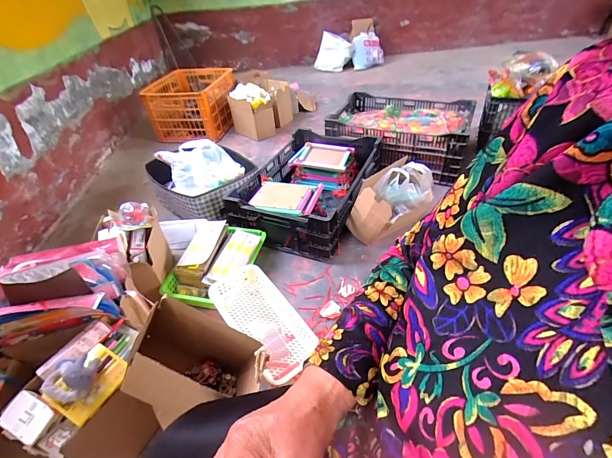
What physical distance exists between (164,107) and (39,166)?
78.8 centimetres

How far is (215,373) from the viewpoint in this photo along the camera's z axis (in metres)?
0.613

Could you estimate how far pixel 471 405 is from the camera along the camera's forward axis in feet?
0.603

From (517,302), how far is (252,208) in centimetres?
100.1

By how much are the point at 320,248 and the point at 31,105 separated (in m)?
1.432

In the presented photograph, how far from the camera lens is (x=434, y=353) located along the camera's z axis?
213mm

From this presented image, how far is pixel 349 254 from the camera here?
1.123 meters

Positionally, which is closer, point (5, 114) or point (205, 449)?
point (205, 449)

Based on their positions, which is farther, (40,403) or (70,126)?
(70,126)

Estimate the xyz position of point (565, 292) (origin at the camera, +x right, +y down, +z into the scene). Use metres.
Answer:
(0.128, 0.032, 0.160)

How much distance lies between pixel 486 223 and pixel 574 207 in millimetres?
41

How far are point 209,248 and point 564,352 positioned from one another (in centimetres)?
97.6

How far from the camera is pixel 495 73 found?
5.070 feet

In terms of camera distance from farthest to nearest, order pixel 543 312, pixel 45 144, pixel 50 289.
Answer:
pixel 45 144, pixel 50 289, pixel 543 312

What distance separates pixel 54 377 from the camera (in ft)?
1.867

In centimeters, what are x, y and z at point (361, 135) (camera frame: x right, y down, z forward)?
(25.1, -42.3, 145.5)

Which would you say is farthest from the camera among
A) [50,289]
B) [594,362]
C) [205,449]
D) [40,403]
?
[50,289]

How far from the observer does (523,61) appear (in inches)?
57.83

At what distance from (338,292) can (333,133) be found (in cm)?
83.6

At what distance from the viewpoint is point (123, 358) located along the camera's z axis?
0.649 metres

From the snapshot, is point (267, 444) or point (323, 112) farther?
point (323, 112)

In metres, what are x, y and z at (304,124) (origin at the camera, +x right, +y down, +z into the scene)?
(-0.013, -0.729, 2.245)

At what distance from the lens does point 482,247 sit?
0.197 meters
